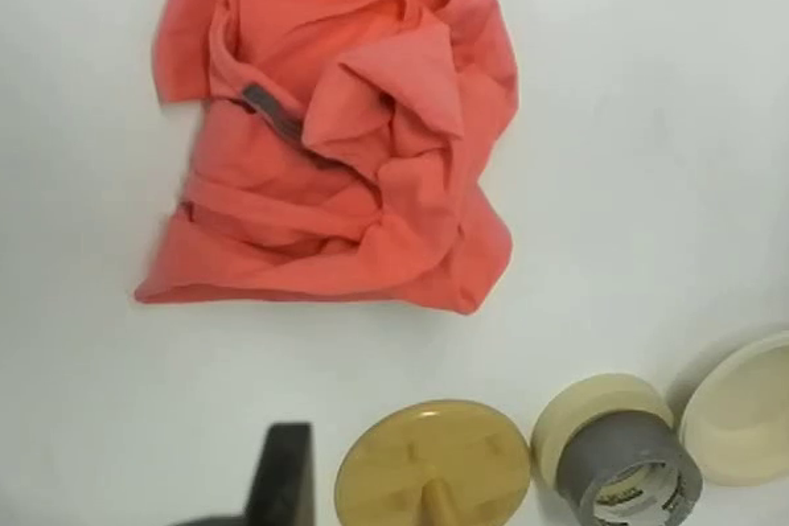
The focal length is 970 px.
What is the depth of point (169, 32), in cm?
55.8
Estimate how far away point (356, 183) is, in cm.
57.7
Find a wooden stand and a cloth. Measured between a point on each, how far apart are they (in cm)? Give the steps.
Wooden stand: pixel (435, 475), depth: about 77.6 cm
Cloth: pixel (335, 38), depth: about 55.2 cm
Gap across the image: about 29.0 cm
Depth gap = 77.6 - 55.2 = 22.4 cm
Total distance = sqrt(gap across the image^2 + depth gap^2) = sqrt(29.0^2 + 22.4^2) = 36.6 cm
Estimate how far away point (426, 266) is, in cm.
55.8
